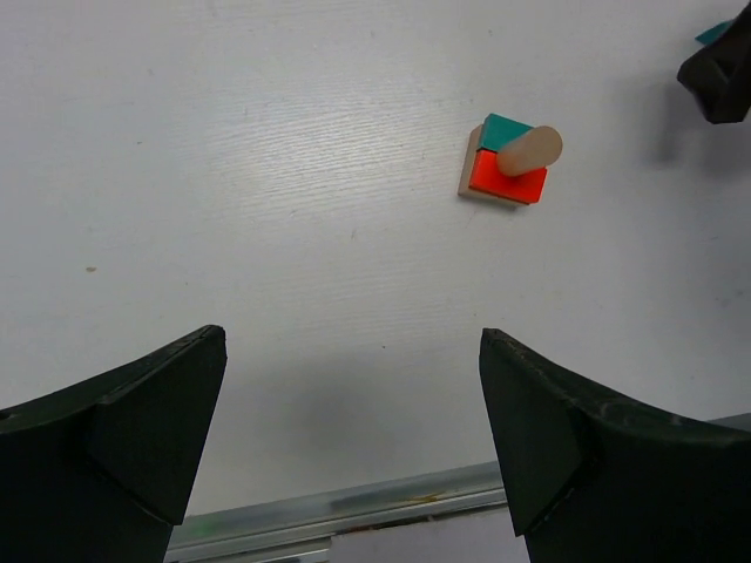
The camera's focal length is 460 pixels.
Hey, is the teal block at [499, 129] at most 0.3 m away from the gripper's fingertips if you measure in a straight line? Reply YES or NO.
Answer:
YES.
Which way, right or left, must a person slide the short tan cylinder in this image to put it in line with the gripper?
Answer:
left
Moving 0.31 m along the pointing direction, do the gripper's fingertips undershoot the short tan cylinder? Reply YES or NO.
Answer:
NO.
